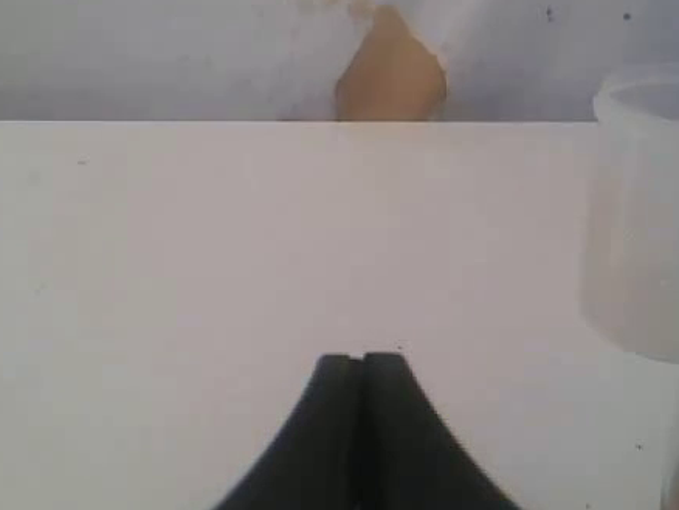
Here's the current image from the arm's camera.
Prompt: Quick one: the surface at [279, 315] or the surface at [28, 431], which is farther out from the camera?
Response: The surface at [279, 315].

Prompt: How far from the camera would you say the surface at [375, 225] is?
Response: Around 0.545 m.

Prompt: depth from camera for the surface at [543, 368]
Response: Around 0.419 m.

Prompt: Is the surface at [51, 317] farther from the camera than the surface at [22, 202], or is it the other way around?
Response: The surface at [22, 202].

